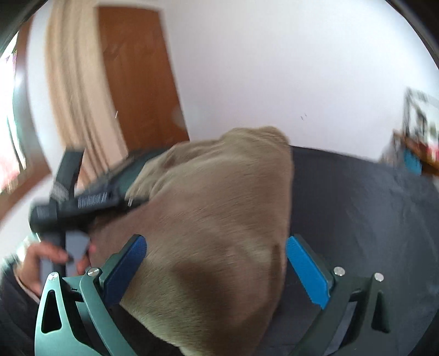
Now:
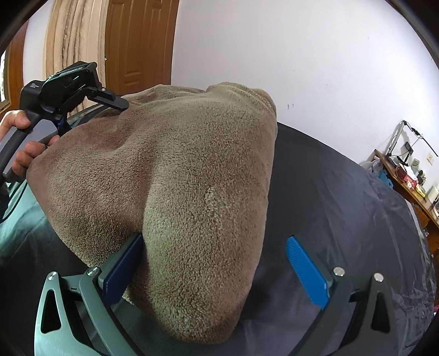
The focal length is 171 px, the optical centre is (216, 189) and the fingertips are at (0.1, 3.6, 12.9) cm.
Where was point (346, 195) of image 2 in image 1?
[371, 202]
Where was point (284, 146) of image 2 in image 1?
[303, 170]
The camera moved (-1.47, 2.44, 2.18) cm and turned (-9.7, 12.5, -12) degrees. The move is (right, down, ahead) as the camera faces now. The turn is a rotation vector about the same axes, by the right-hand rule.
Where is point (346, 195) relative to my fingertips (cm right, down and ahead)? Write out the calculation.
In image 1: (371, 202)
Lens distortion: too large to triangulate
Depth ≈ 22.5 cm
Right of the camera ≈ 21.9 cm
Down from the camera ≈ 1.0 cm
Offset = (right, down, depth) − fingertips = (21.9, 1.0, 22.5) − (0.1, 3.6, 12.9) = (21.8, -2.6, 9.6) cm
Between the fingers? no
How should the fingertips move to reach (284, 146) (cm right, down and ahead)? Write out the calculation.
In image 1: (303, 170)
Lens distortion: too large to triangulate
Depth ≈ 29.8 cm
Right of the camera ≈ 12.9 cm
Down from the camera ≈ -8.2 cm
Offset = (right, down, depth) − fingertips = (12.9, -8.2, 29.8) − (0.1, 3.6, 12.9) = (12.8, -11.8, 16.9) cm
Between the fingers? no
